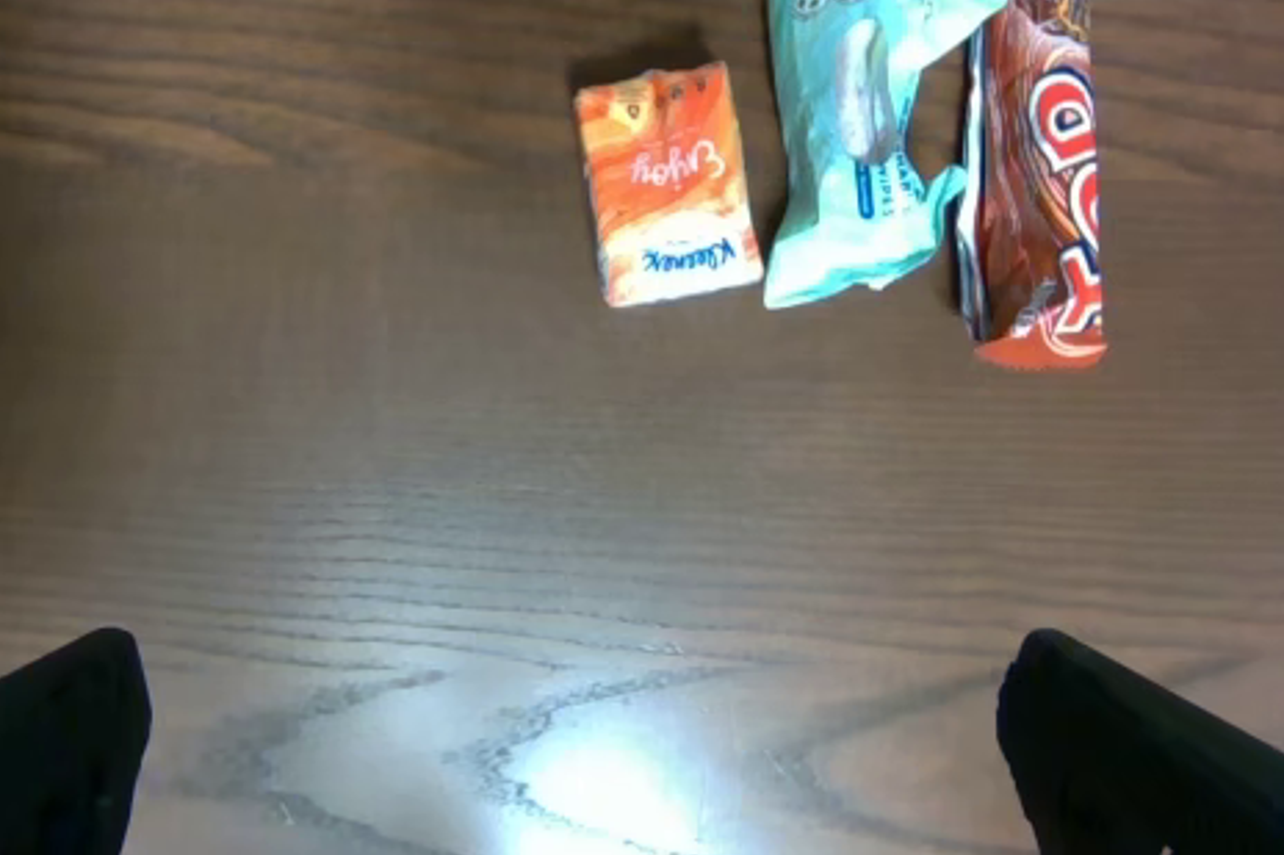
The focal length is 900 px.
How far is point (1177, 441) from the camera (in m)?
0.34
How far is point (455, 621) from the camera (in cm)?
32.6
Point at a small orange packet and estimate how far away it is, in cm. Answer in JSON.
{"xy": [654, 117], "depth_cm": 29.5}
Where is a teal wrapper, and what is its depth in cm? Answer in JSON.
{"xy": [881, 6], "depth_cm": 28.4}
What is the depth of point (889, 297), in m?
0.33
